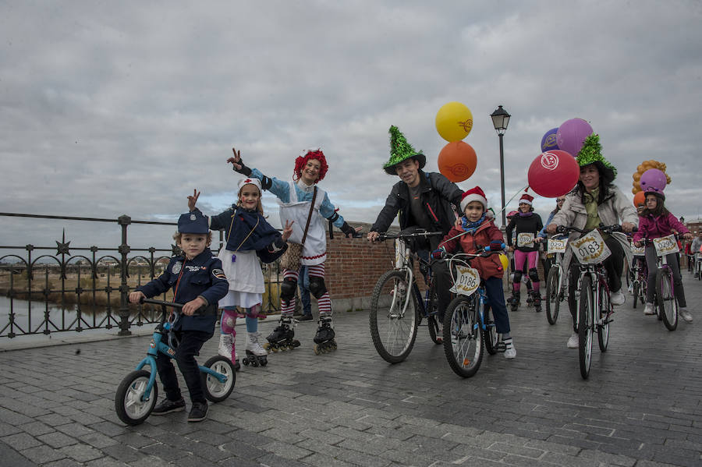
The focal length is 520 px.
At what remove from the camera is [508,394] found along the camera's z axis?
3883mm

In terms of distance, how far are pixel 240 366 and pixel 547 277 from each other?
240 inches

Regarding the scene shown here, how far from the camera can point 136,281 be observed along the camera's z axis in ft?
24.4

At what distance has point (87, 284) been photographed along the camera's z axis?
6914mm

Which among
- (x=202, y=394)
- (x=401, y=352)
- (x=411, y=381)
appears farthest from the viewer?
(x=401, y=352)

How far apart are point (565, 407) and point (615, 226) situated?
2108 mm

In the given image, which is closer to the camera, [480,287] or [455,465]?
[455,465]

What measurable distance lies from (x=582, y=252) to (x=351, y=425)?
2993 mm

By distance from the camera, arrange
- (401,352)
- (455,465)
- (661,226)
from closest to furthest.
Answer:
(455,465) → (401,352) → (661,226)

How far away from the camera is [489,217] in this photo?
5.06 m

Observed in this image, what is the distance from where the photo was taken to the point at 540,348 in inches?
233

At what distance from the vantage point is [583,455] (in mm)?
2639

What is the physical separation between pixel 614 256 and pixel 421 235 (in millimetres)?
2017

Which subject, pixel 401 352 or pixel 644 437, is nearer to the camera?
pixel 644 437

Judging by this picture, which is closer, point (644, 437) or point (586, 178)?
point (644, 437)

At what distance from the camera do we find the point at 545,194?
6164 mm

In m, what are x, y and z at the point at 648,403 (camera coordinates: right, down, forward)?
(2.06, 1.18, 3.57)

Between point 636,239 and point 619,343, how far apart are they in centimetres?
242

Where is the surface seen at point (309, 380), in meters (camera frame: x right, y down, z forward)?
(-0.36, 1.26, 4.45)

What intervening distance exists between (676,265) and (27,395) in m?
8.04

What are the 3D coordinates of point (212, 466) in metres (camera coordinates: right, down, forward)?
(-0.69, 1.16, 2.58)

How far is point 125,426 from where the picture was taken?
10.6ft

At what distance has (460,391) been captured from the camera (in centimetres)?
401
